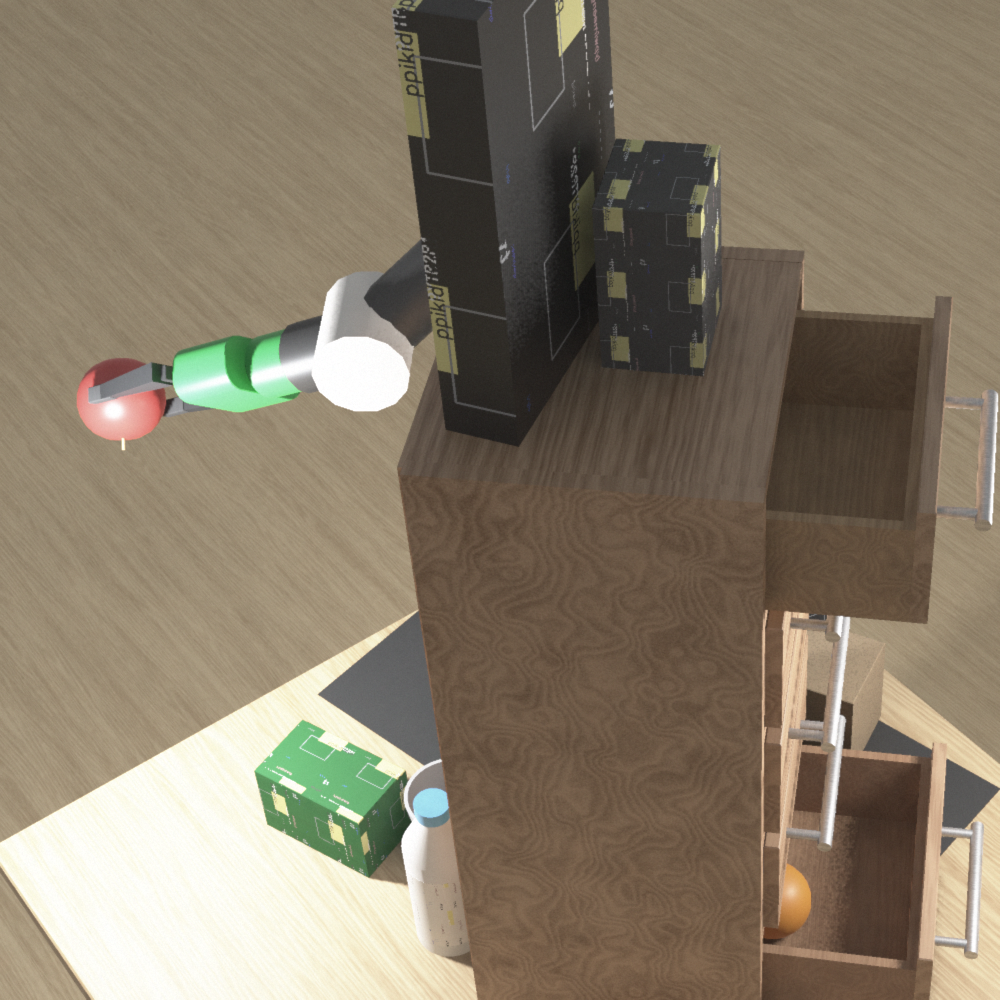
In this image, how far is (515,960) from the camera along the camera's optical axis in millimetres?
1703

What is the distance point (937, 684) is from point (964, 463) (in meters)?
0.469

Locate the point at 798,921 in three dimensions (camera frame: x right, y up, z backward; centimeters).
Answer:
(24.5, -34.6, -174.1)

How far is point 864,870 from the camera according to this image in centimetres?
181.4

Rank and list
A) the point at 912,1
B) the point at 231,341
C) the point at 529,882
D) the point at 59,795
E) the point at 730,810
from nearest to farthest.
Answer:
the point at 730,810
the point at 529,882
the point at 231,341
the point at 59,795
the point at 912,1

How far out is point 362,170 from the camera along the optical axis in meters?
4.040

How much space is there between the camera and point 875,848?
1.830 m

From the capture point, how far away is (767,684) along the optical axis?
1450mm

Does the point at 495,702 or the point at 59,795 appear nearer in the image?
the point at 495,702

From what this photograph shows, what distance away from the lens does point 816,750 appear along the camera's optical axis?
1.812 metres

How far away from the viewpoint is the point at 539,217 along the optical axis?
1305 millimetres

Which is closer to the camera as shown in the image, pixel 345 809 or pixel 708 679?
pixel 708 679

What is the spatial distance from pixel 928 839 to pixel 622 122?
2.583 meters

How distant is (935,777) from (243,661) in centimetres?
155.3

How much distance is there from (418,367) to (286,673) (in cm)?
70.9

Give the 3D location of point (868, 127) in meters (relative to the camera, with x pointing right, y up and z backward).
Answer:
(0.697, 0.705, -4.010)

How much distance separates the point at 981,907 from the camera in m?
1.799
